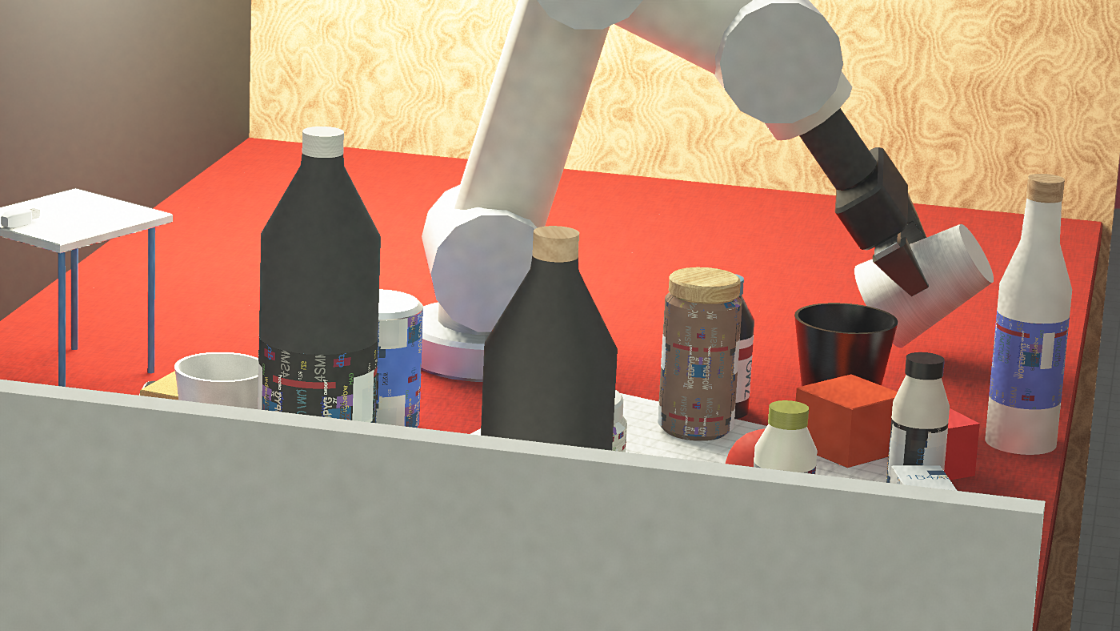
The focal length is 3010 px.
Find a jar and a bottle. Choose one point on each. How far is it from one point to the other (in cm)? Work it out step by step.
Jar: pixel (700, 354), depth ≈ 248.2 cm
Bottle: pixel (1031, 330), depth ≈ 248.5 cm
Offset across the image ≈ 27.4 cm
Depth offset = 248.5 - 248.2 = 0.3 cm
Total distance = √(offset across the image² + depth offset²) = √(27.4² + 0.3²) = 27.4 cm
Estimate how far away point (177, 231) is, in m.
3.043
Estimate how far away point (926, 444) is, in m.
2.344
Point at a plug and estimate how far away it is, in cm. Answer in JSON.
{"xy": [19, 217], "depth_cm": 251.3}
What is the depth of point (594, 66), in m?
2.608
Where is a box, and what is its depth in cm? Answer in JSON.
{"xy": [849, 419], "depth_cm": 245.2}
